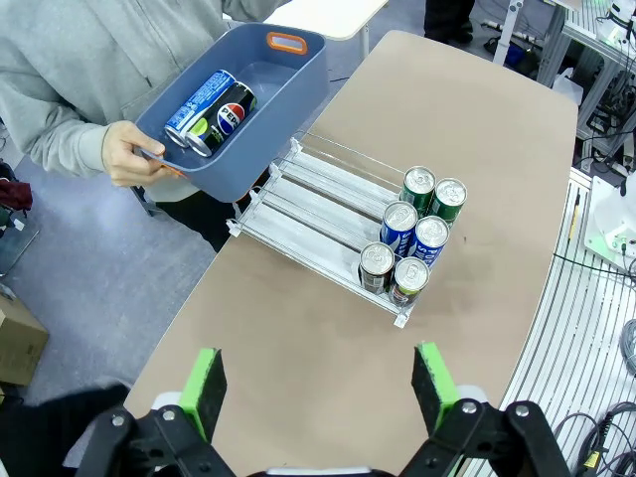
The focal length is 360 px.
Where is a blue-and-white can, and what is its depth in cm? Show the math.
Pixel: (400, 214)
Edges: (382, 223), (413, 231)
Size in pixels = sqrt((413 - 382)^2 + (231 - 223)^2) = 32 px
Physical size: about 4.7 cm
Distance = focal length * physical size / size in pixels = 360 * 4.7 / 32 = 52.9 cm
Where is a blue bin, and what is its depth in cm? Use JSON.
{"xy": [279, 62], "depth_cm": 59.3}
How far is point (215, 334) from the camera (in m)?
0.624
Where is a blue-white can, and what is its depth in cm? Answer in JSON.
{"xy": [222, 79], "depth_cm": 51.9}
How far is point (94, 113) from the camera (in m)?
0.495
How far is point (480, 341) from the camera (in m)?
0.571
